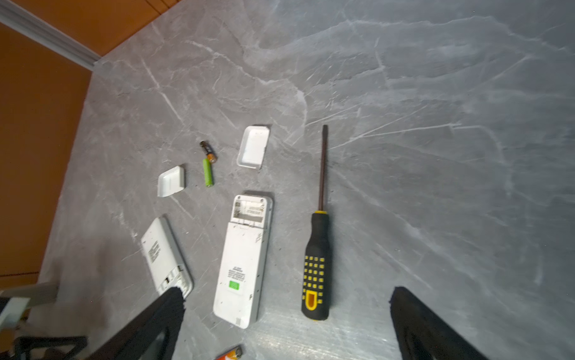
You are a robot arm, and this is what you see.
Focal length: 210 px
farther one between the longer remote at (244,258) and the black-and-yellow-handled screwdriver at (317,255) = longer remote
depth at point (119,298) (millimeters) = 372
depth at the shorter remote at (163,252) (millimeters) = 318
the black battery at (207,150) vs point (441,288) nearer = point (441,288)
